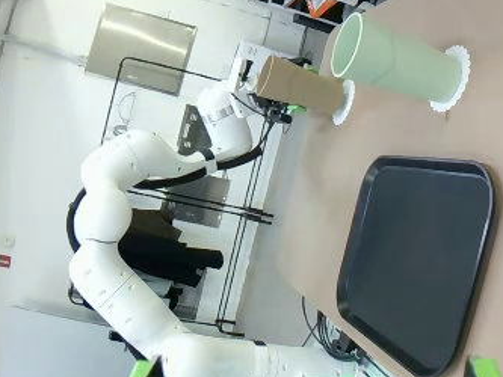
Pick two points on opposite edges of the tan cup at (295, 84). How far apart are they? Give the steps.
Physical span ≈ 17.2 cm
Edges: (260, 74), (343, 98)
Span in the image = √((343 − 260)² + (98 − 74)²) = 86 px
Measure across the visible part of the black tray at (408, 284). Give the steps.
Physical span ≈ 26.2 cm
Edges: (391, 353), (438, 161)
Span in the image = √((438 − 391)² + (353 − 161)²) = 198 px
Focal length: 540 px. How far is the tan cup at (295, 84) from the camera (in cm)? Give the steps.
Distance = focal length × physical span ÷ span in the image = 540 × 17.2 ÷ 86 = 108.0 cm
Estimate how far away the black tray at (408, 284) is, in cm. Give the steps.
Distance = focal length × physical span ÷ span in the image = 540 × 26.2 ÷ 198 = 71.5 cm
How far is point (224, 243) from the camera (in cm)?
470.4
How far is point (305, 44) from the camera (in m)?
4.608
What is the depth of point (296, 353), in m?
1.120
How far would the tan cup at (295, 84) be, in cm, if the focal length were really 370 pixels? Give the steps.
Distance = focal length × physical span ÷ span in the image = 370 × 17.2 ÷ 86 = 74.0 cm
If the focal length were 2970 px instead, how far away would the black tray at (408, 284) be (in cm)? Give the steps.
Distance = focal length × physical span ÷ span in the image = 2970 × 26.2 ÷ 198 = 393.0 cm
